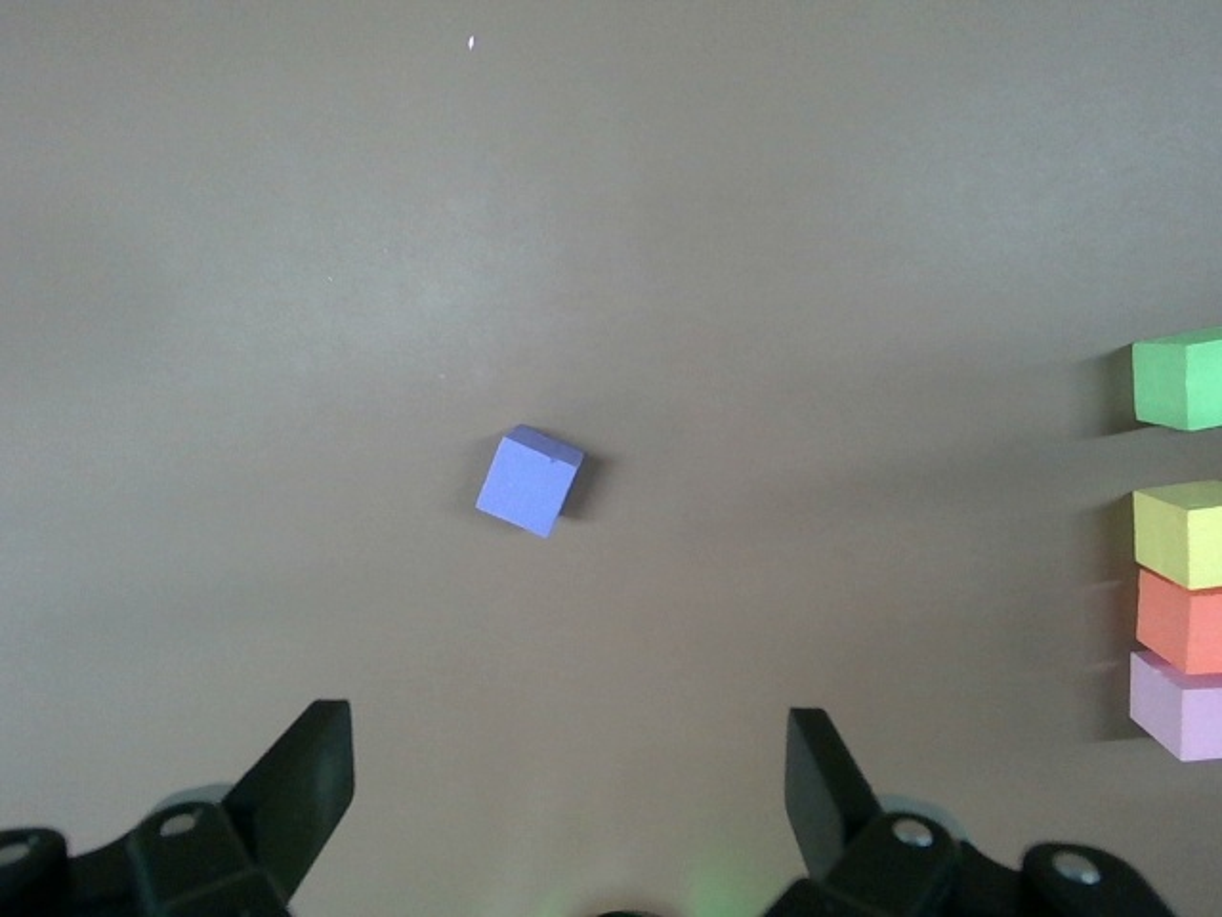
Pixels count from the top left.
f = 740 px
### Is the green block at (x=1177, y=371) lost if only the right half of the frame is kept?
Options: no | yes
no

### Would moving the gripper rightward in the image take it from the purple cube at (x=531, y=472) toward the yellow block at (x=1177, y=520)?
Options: no | yes
yes

### Shove the pink block at (x=1173, y=705) away from the purple cube at (x=531, y=472): does it go right or left in this picture?
Options: left | right
right

### If this photo were rotated a quarter turn anticlockwise, which part would the pink block at (x=1173, y=705) end up in, bottom or top?
Options: top | bottom
top

